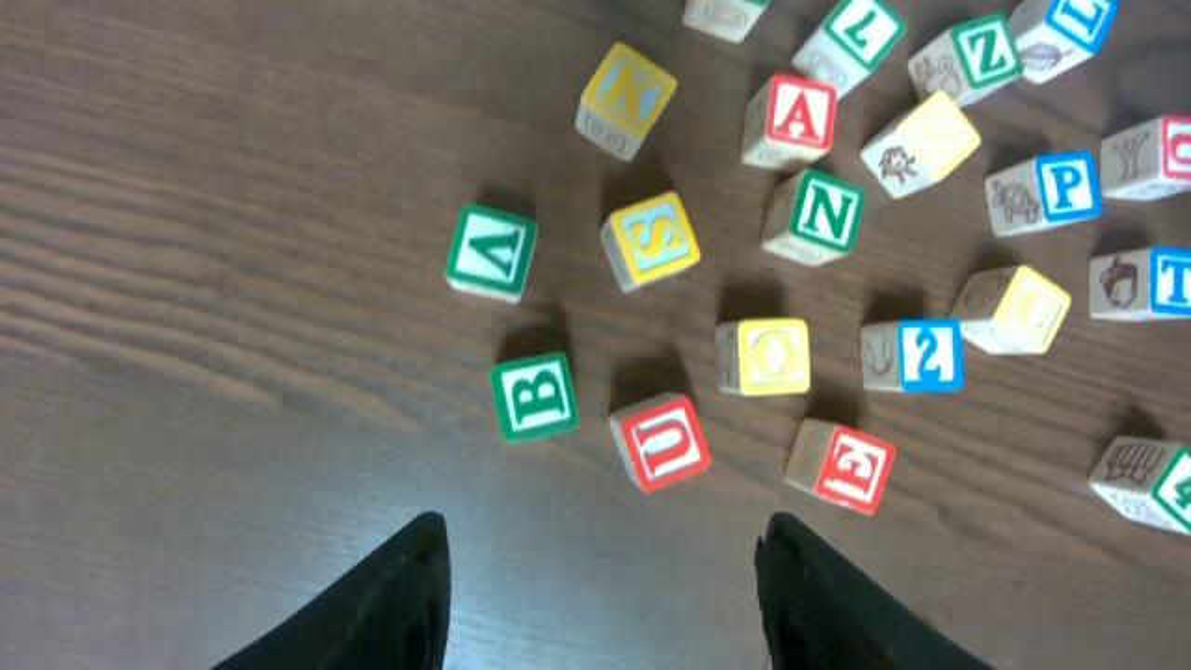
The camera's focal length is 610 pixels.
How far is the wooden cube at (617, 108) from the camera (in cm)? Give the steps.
Real span ~ 3.9 cm
Edges: (596, 141), (650, 61)
Span in the image = sqrt((650 - 596)**2 + (141 - 61)**2) = 97 px
Distance from the camera = focal length * real span / span in the image = 610 * 3.9 / 97 = 24.5 cm
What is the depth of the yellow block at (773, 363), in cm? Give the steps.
Real span ~ 3.0 cm
Edges: (773, 319), (773, 393)
Span in the image = 393 - 319 = 74 px
Distance from the camera = focal length * real span / span in the image = 610 * 3.0 / 74 = 24.7 cm
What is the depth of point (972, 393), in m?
0.289
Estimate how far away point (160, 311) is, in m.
0.243
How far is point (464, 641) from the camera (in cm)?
25.2
